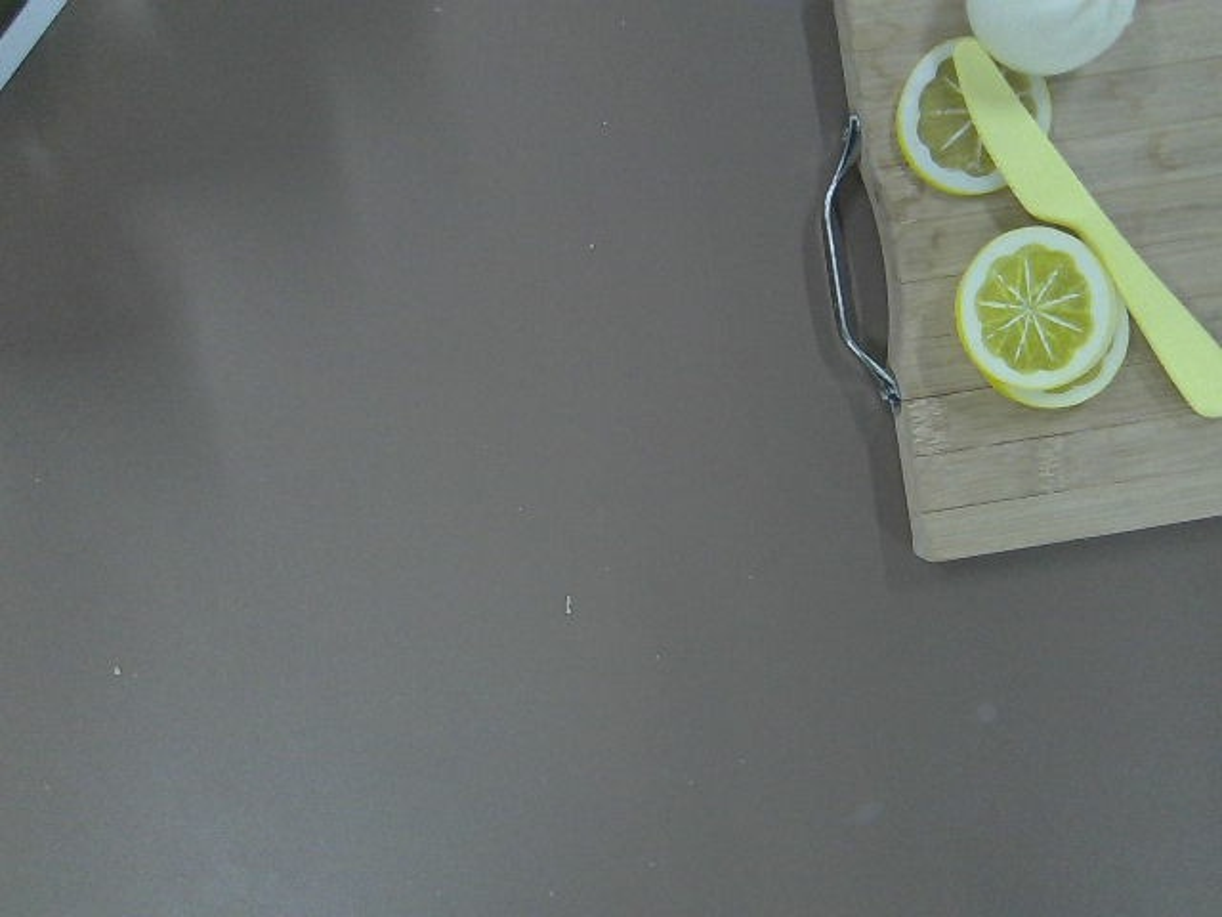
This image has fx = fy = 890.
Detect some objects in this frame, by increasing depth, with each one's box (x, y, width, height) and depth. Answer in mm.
lemon slice: [957, 225, 166, 167]; 326 mm
yellow knife: [955, 38, 267, 380]; 330 mm
lemon slice: [895, 38, 157, 157]; 334 mm
lemon slice: [995, 311, 135, 98]; 334 mm
wooden cutting board: [836, 0, 386, 560]; 345 mm

